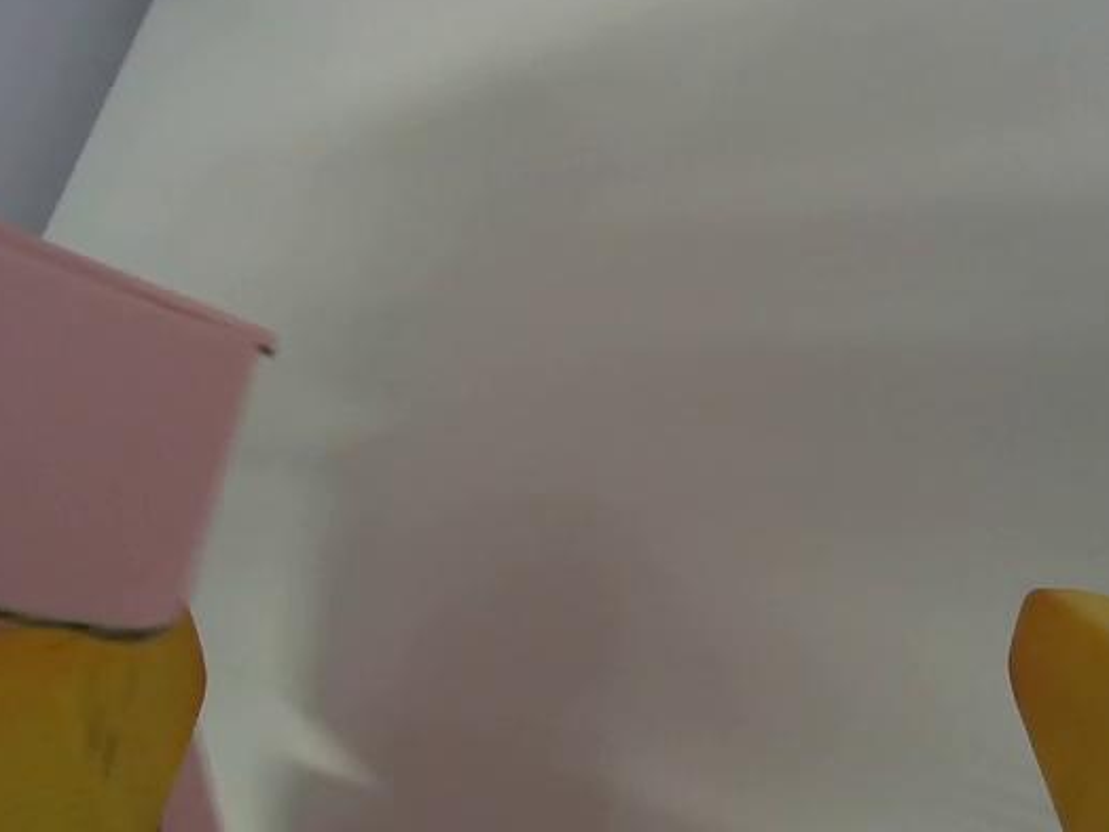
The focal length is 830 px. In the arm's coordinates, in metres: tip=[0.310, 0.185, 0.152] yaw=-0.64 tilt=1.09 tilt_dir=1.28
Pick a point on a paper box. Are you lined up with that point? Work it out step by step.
Paper box: pixel (68, 449)
Where the gripper would land if lowered vertically: (927, 719)
Error right in the picture ≈ -0.031 m
Error up in the picture ≈ 0.013 m
Picture right, in the arm's axes = (cos(yaw), sin(yaw)) = (cos(-0.64), sin(-0.64)) = (0.802, -0.597)
Picture up, in the arm's axes = (-sin(yaw), cos(yaw)) = (0.597, 0.802)
Move = error right · picture right + error up · picture up = -0.031 · (0.802, -0.597) + 0.013 · (0.597, 0.802) = (-0.017, 0.029) m
Target = tip + move = (0.310, 0.185) + (-0.017, 0.029) = (0.293, 0.214) m
Distance to move = √((-0.017)² + 0.029²) = 0.034 m
Lined up (within 0.02 m)? 0.034 ≥ 0.02, so no
